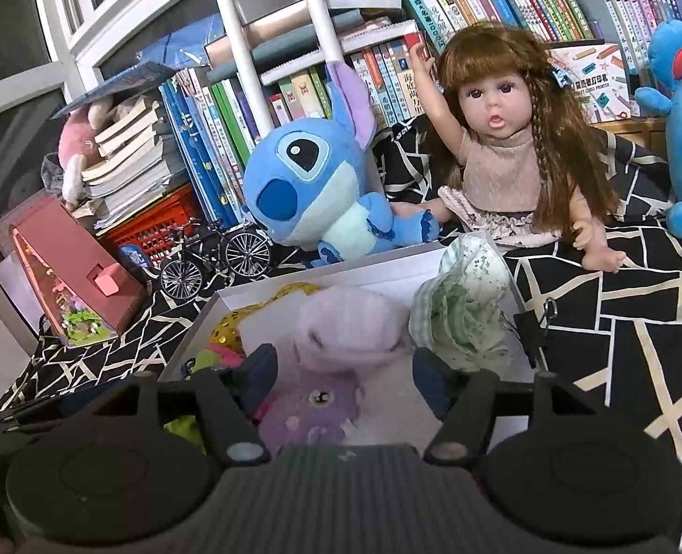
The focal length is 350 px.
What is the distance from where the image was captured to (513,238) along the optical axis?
0.301 meters

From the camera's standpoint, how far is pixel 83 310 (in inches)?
17.65

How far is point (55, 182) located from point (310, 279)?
2.083 ft

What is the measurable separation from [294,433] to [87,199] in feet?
1.740

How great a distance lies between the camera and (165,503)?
0.040 meters

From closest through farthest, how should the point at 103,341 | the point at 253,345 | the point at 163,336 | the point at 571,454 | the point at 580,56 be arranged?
the point at 571,454 → the point at 253,345 → the point at 580,56 → the point at 163,336 → the point at 103,341

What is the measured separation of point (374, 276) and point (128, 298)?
410 millimetres

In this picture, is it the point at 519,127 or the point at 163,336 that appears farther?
the point at 163,336

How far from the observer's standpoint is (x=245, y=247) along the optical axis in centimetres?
45.3

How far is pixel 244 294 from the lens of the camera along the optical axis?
14.70 inches

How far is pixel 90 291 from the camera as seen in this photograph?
17.06 inches

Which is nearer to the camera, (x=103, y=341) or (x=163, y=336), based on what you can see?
(x=163, y=336)

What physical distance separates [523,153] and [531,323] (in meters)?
0.165

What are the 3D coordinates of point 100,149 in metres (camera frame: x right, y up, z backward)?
(-0.413, 0.214, -0.465)

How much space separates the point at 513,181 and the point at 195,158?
39.7 cm

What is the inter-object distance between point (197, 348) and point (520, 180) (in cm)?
35.5

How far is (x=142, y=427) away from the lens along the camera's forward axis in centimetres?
5.8

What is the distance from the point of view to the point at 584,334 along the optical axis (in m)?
0.206

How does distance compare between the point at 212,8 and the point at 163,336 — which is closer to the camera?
the point at 163,336

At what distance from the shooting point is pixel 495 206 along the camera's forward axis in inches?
12.24

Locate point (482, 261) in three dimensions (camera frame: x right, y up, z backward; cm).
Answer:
(8.8, 0.9, -20.6)

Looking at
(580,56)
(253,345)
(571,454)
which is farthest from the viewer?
(580,56)

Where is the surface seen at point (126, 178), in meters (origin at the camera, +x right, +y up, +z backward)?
(-0.319, 0.143, -0.434)
